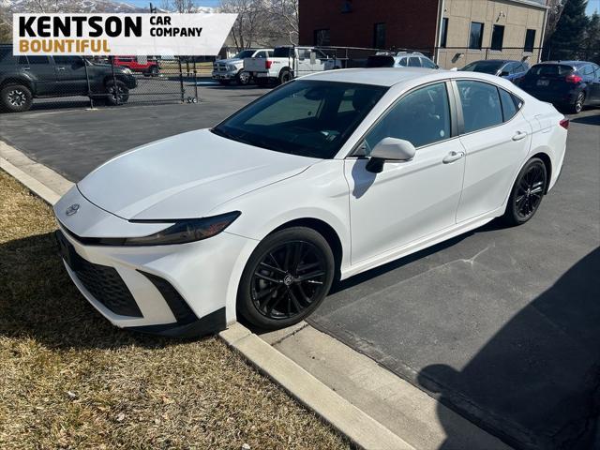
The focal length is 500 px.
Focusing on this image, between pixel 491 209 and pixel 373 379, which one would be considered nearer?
pixel 373 379

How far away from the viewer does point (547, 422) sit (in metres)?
2.63

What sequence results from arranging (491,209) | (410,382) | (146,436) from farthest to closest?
(491,209) > (410,382) > (146,436)

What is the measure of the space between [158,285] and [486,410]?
6.21 ft

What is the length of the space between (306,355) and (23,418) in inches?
60.6

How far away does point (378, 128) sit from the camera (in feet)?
11.8

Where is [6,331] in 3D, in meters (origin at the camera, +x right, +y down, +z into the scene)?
(-1.82, 0.66, 3.11)

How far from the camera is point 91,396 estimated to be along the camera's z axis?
2607 millimetres

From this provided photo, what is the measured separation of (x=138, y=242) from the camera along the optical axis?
109 inches

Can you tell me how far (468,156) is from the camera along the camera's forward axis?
416cm

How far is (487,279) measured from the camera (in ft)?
13.7

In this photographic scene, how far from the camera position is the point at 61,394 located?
261 centimetres

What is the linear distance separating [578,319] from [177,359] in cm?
281

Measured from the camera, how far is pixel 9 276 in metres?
3.79

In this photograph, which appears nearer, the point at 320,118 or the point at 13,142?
the point at 320,118

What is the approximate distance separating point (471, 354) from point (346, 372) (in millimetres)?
829

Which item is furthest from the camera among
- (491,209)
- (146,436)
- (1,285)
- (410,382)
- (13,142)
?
(13,142)

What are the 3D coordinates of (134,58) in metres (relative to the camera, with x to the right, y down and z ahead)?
(-10.02, -10.08, 30.36)

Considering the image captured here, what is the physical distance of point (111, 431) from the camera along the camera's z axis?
239 centimetres

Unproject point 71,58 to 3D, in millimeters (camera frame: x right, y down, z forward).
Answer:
(-6428, -4686, 14117)

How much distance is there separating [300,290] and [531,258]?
2.50 meters

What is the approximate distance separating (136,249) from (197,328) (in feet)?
1.88

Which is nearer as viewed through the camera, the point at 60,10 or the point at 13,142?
the point at 13,142
